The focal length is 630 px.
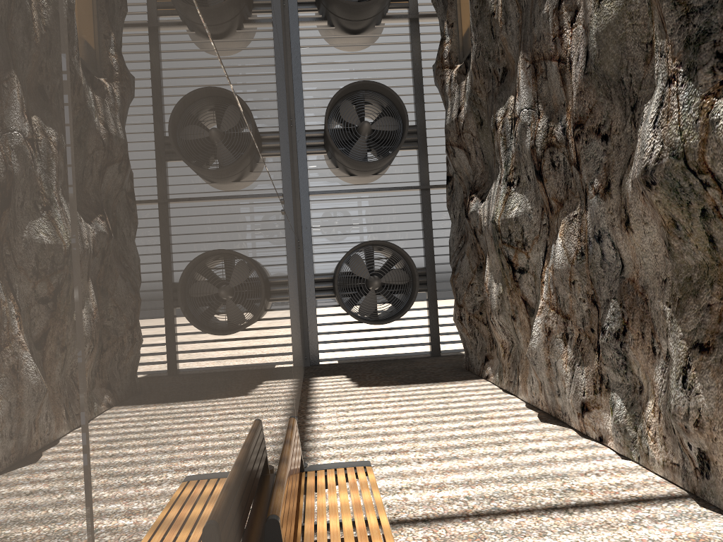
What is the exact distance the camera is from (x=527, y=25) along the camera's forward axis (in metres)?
6.99

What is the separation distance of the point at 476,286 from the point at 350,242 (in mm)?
3790

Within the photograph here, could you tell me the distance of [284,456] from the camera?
3077 mm

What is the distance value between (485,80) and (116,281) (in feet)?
27.6

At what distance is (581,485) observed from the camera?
15.5ft

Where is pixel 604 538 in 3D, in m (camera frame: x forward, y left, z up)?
(3.77, -1.46, -1.61)

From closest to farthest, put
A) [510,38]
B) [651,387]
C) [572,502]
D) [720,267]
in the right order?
[720,267], [572,502], [651,387], [510,38]

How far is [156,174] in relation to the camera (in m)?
1.33

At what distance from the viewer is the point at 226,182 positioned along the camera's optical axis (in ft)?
7.92

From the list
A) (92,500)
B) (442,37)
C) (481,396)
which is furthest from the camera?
(442,37)

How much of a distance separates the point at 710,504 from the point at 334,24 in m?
11.5

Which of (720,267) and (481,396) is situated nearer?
(720,267)

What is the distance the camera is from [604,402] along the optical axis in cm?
576

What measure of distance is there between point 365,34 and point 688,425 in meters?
11.0

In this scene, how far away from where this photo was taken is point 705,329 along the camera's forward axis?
13.6 ft

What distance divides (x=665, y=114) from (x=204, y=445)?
12.5ft

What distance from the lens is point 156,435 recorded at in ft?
3.94

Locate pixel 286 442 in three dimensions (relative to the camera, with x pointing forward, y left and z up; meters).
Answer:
(3.36, 0.40, -0.92)

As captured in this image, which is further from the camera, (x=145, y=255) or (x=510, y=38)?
(x=510, y=38)

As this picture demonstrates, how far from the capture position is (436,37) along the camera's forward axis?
13531 mm

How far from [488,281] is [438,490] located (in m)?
4.68

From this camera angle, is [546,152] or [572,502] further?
[546,152]

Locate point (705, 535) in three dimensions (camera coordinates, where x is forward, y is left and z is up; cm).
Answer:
(372, -205, -157)
